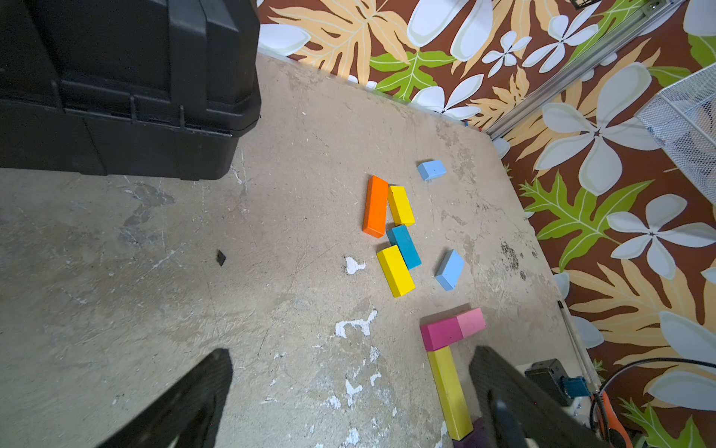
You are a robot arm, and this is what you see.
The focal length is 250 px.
1. In the end effector frame, what up/down move lines me up with the long yellow block at [456, 414]? [mm] Digits only. Use signs: + is up.
-239
2. How far must the fingertips go to be at the light blue block at [453, 263]? [mm] Digits only.
342
3. Operator check: the orange block at [376, 198] left or right of TCP?
right
4. In this image, how far are the gripper's fingertips from the magenta block at [441, 333]? [mm] Digits only.
276
5. left/right distance from the fingertips to the long yellow block at [456, 414]
[mm] Digits only. Count right as positive.
119
6. How deep is the orange block at [376, 198] relative to the fingertips, in the gripper's pointing direction? [mm] Digits only.
281
7. Where along the depth axis is the long yellow block at [456, 414], counting from the camera? [mm] Digits only.
298
